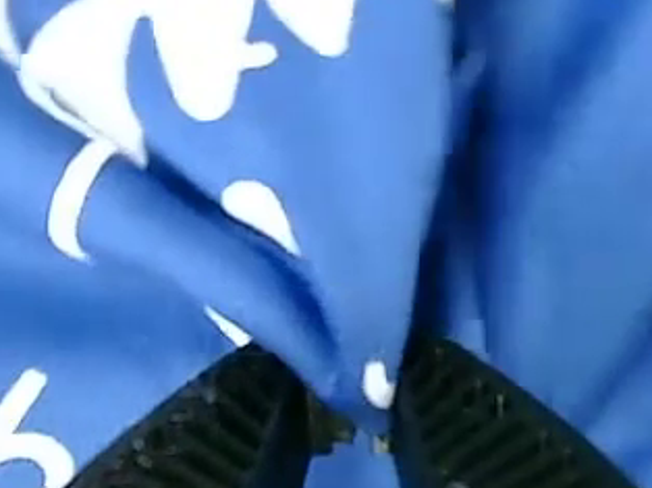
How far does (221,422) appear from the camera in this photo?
107 mm

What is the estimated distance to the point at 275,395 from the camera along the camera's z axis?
0.369 feet

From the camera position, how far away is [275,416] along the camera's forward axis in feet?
0.358

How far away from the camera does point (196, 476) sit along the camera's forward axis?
0.099m

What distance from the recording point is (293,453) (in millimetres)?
116

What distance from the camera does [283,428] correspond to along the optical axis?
0.111m

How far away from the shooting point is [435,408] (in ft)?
0.357

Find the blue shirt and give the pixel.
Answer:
[378,167]
